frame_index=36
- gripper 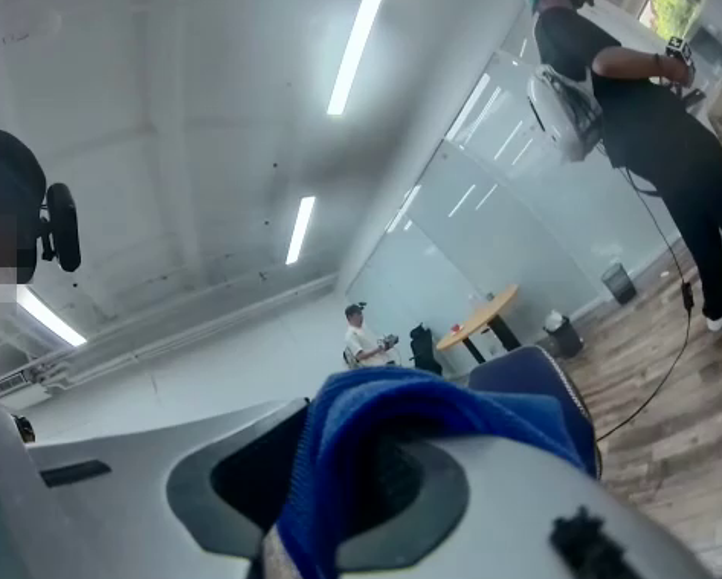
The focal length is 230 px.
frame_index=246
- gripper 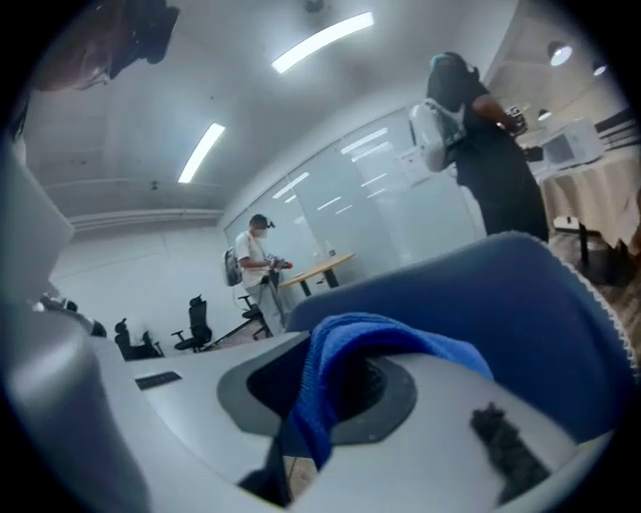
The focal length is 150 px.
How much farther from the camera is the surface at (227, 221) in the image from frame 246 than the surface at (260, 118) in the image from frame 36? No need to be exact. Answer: 1.0 m.
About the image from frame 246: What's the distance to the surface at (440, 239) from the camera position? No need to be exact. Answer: Approximately 1.7 m.
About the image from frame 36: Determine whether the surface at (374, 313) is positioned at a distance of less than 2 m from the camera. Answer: No.
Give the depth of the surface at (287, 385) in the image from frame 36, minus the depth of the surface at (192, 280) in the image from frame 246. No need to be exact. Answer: 0.9 m.
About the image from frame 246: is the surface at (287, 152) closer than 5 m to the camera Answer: Yes.
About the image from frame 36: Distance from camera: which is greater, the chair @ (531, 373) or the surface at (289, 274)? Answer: The surface at (289, 274).
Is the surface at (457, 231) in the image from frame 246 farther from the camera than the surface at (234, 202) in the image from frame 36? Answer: No.
